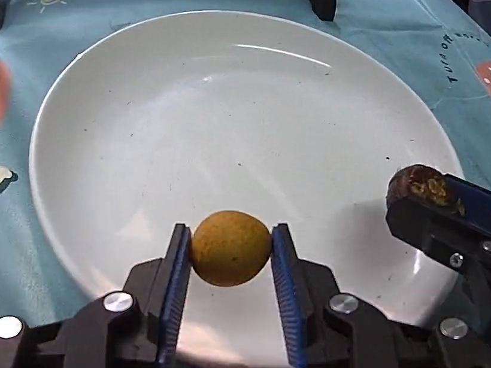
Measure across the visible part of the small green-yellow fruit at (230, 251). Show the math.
Actual span ≈ 2.5 cm
Edges: (230, 210), (230, 286)
Apparent span = 286 - 210 = 76 px
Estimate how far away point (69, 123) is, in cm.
19.6
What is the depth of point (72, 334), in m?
0.065
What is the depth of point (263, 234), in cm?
11.6
